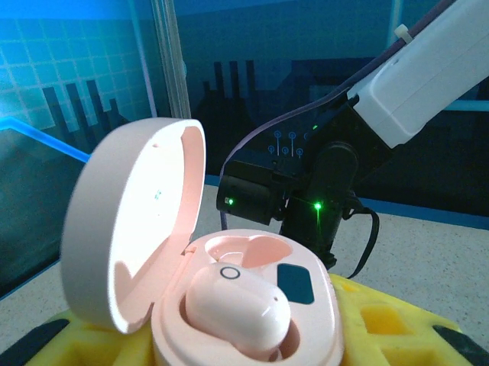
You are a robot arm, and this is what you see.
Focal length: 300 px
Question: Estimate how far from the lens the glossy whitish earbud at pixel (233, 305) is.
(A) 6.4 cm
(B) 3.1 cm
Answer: (A) 6.4 cm

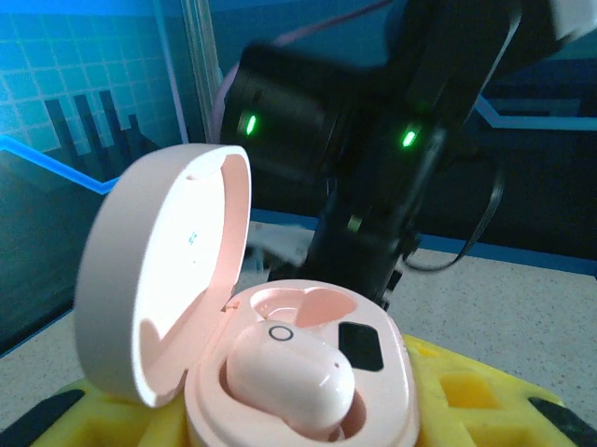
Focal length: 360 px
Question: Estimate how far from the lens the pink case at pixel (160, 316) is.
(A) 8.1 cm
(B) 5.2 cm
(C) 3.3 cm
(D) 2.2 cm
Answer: (A) 8.1 cm

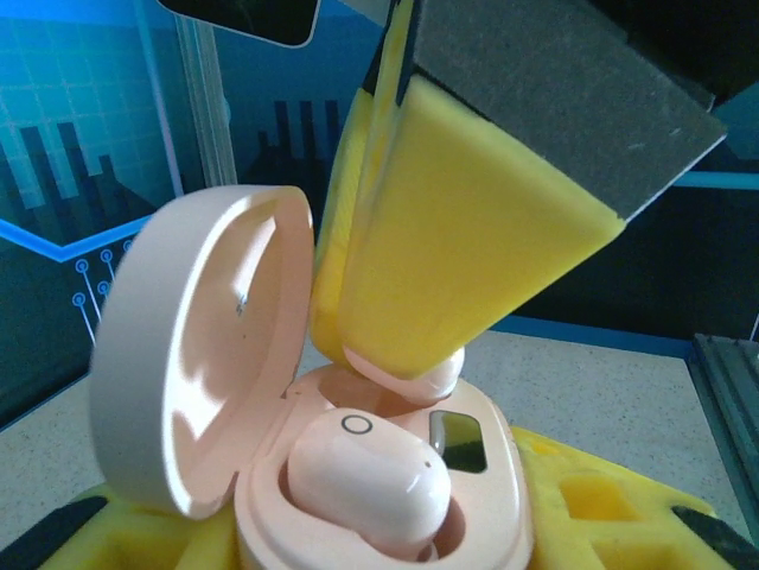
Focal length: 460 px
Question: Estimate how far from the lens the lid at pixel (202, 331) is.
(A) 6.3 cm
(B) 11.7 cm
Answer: (A) 6.3 cm

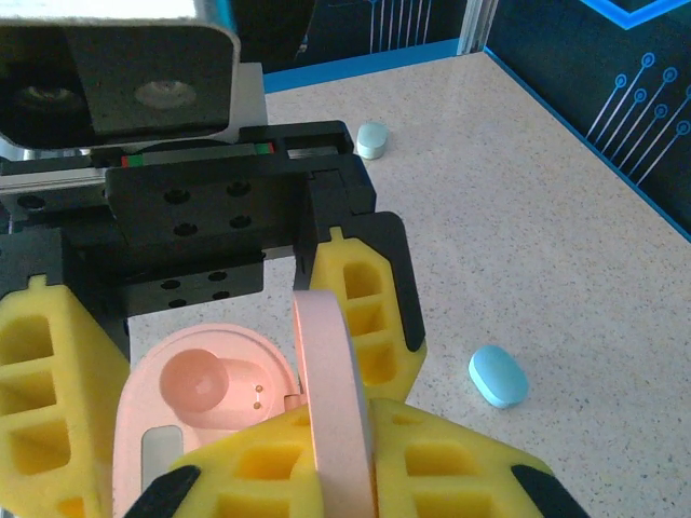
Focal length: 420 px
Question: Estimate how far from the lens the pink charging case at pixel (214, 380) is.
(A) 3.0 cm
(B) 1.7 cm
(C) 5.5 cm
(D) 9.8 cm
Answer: (D) 9.8 cm

